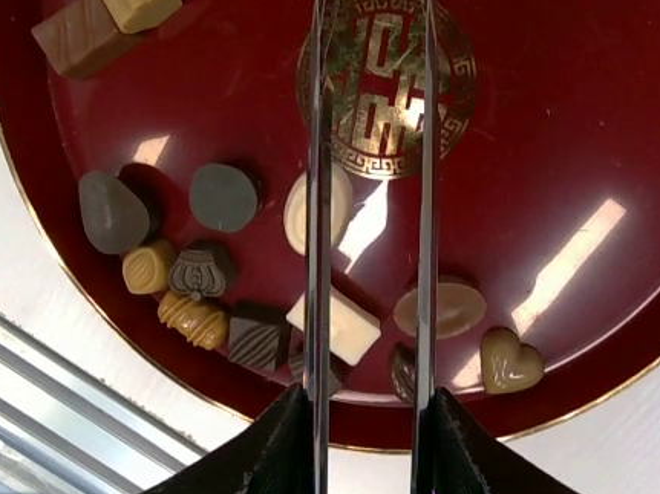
<question>What is the projected distance from the fingertips to the red round lacquered plate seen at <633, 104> along the approach direction? Reply in plain English.</question>
<answer>Estimated 12.6 centimeters.</answer>
<question>Which way to the red round lacquered plate from the tool tip, left or right? Reply in plain English.</question>
<answer>Looks like right.</answer>
<question>how far in front of the tool tip is the chocolate seen at <78, 40>, along the approach
Reply in plain English.</question>
<answer>The chocolate seen at <78, 40> is 14.3 centimeters ahead.</answer>
<question>Give the lateral move that would center the gripper on the chocolate seen at <78, 40>. Reply in plain English.</question>
<answer>Close to 11.1 centimeters to the left.</answer>
